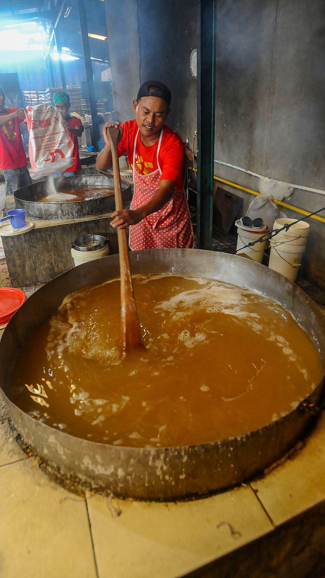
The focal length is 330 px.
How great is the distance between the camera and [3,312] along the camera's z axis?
8.48ft

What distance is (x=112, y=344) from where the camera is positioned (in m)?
2.11

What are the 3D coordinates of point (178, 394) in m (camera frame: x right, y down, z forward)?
(0.08, 0.54, 1.72)

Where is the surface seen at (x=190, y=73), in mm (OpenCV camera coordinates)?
(573, -4417, 6855)

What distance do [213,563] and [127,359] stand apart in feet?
3.43

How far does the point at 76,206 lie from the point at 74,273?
6.49 feet

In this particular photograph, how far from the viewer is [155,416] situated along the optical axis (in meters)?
1.60

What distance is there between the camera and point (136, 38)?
29.3 ft

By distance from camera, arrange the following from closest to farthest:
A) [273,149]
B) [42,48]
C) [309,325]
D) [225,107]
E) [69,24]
[309,325]
[273,149]
[225,107]
[69,24]
[42,48]

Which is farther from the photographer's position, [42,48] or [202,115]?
[42,48]

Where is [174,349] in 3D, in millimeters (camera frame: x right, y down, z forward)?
(72, 370, 2043)

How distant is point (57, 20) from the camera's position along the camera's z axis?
43.4 ft

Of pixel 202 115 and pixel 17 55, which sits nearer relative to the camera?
pixel 202 115

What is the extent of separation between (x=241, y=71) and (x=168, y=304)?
4611 mm

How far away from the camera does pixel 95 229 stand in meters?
4.41

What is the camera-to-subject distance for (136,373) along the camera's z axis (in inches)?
73.5

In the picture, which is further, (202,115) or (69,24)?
(69,24)

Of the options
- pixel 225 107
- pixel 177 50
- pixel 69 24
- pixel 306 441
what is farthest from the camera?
pixel 69 24

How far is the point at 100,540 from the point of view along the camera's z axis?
1.22 meters

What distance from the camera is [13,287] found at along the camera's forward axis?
4.51 meters

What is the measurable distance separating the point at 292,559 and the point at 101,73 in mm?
29844

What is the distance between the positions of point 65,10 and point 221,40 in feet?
33.3

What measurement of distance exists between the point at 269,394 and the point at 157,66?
9176 millimetres
